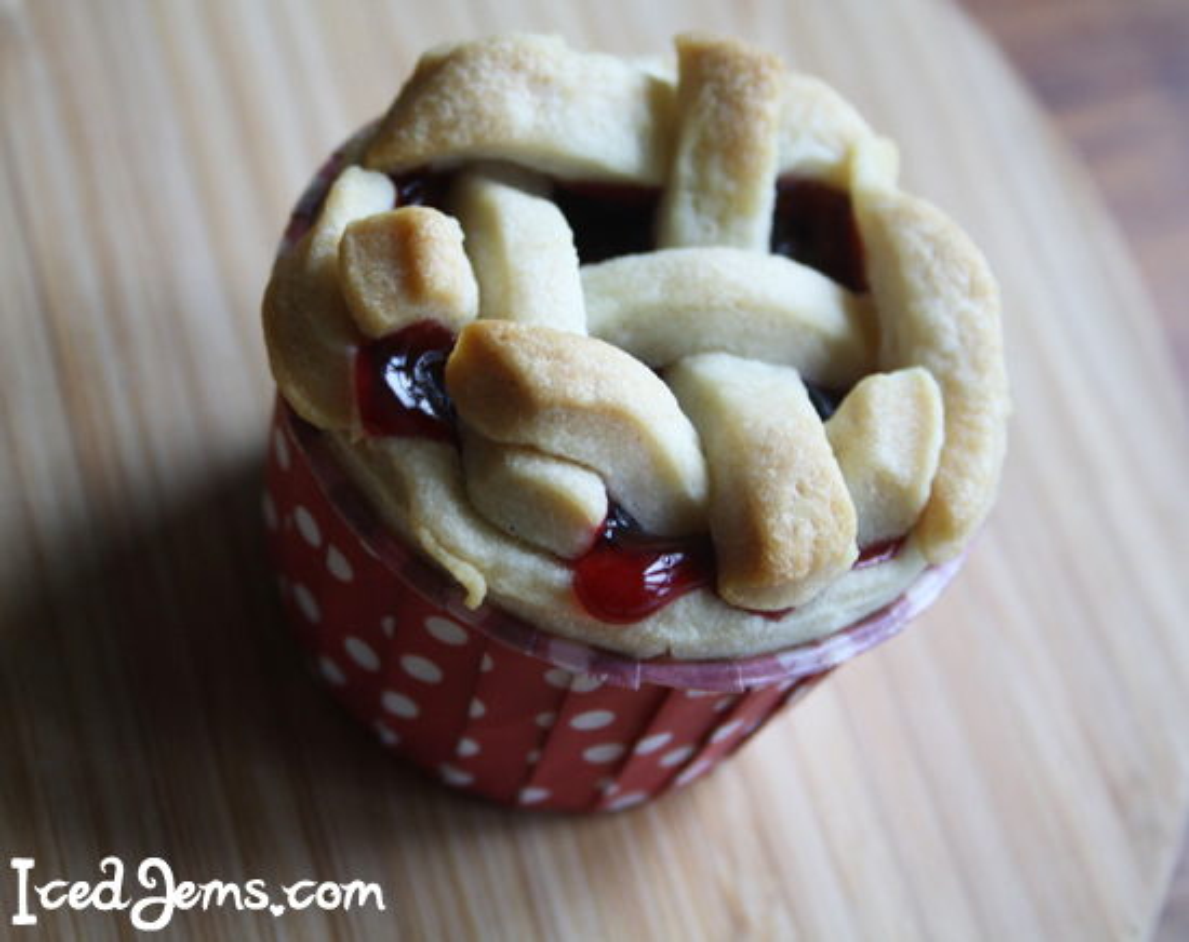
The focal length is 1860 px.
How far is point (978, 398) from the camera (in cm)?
16.3
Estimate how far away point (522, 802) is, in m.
0.189
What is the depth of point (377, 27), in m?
0.222
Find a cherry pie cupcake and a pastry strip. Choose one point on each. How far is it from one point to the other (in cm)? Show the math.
Cherry pie cupcake: pixel (615, 411), depth ≈ 15.0 cm
Pastry strip: pixel (945, 344), depth ≈ 16.4 cm
Gap in the image plane ≈ 3.0 cm
Depth gap = 16.4 - 15.0 = 1.4 cm
Distance = √(gap in the image plane² + depth gap²) = √(3.0² + 1.4²) = 3.3 cm
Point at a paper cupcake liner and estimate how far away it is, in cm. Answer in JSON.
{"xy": [498, 660], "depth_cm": 16.2}
